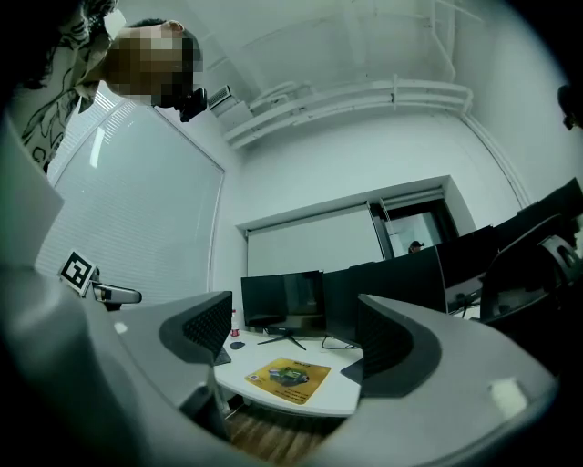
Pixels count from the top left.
From the viewpoint of this photo, pixel (x=312, y=176) is 4.1ft away.
The depth of pixel (x=197, y=140) is 3.4ft.
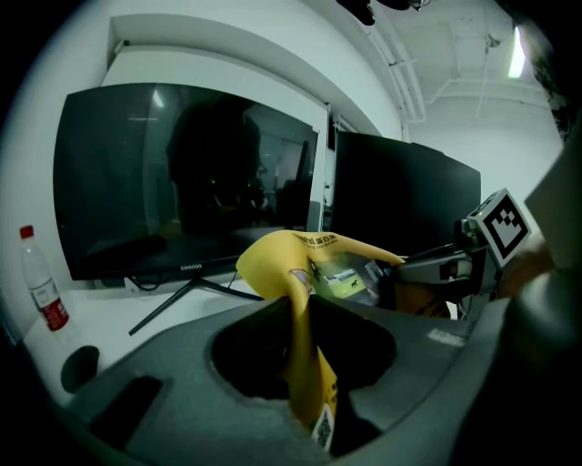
From the viewpoint of this photo, pixel (x=177, y=320) is 0.7ft away.
The depth of pixel (x=202, y=286) is 1.1ft.
